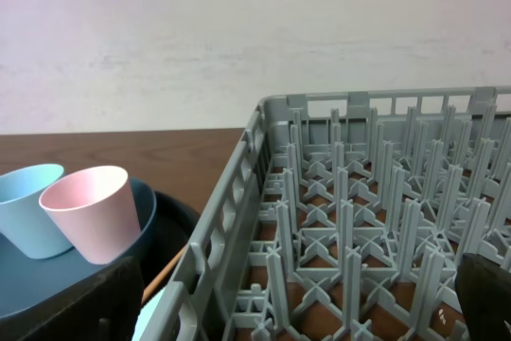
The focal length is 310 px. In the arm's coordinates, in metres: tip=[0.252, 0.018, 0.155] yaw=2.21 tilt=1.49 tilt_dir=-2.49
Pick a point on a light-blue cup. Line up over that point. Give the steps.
Light-blue cup: pixel (28, 227)
Going straight down, the gripper lands: below the picture
Offset right in the picture ≈ -0.283 m
Offset up in the picture ≈ 0.169 m
Picture right, in the arm's axes = (cos(yaw), sin(yaw)) = (cos(2.21), sin(2.21)) = (-0.597, 0.803)
Picture up, in the arm's axes = (-sin(yaw), cos(yaw)) = (-0.803, -0.597)
Move = offset right × picture right + offset up × picture up = -0.283 × (-0.597, 0.803) + 0.169 × (-0.803, -0.597) = (0.033, -0.328) m
New position = tip + move = (0.252, 0.018) + (0.033, -0.328) = (0.285, -0.310) m
Distance to move = √(0.033² + (-0.328)²) = 0.330 m
Already lined up (within 0.02 m)? 0.330 ≥ 0.02, so no
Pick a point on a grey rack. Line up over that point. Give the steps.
Grey rack: pixel (364, 192)
Going straight down, the gripper lands: below the picture
Offset right in the picture ≈ 0.068 m
Offset up in the picture ≈ 0.255 m
Picture right, in the arm's axes = (cos(yaw), sin(yaw)) = (cos(2.21), sin(2.21)) = (-0.597, 0.803)
Picture up, in the arm's axes = (-sin(yaw), cos(yaw)) = (-0.803, -0.597)
Move = offset right × picture right + offset up × picture up = 0.068 × (-0.597, 0.803) + 0.255 × (-0.803, -0.597) = (-0.245, -0.098) m
New position = tip + move = (0.252, 0.018) + (-0.245, -0.098) = (0.007, -0.080) m
Distance to move = √((-0.245)² + (-0.098)²) = 0.264 m
Already lined up (within 0.02 m)? 0.264 ≥ 0.02, so no
